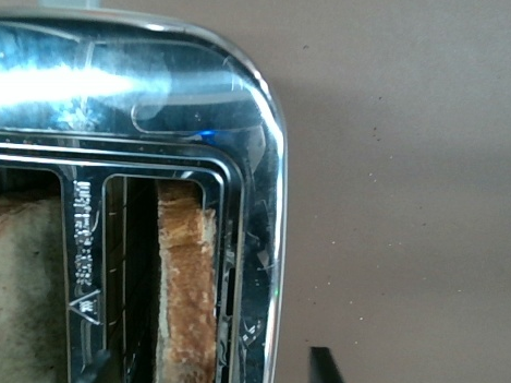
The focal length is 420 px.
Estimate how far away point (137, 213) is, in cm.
18.8
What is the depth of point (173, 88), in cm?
14.2
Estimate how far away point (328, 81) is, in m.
0.321
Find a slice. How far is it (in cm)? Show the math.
Location: (185, 350)
Edges: (159, 321), (214, 323)
Size in pixels = √((214 - 159)² + (323 - 321)²) = 55 px
True size ≈ 1.7 cm
Distance = focal length · true size / size in pixels = 420 · 1.7 / 55 = 13.0 cm
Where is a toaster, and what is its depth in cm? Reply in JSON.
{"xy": [98, 105], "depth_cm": 14.2}
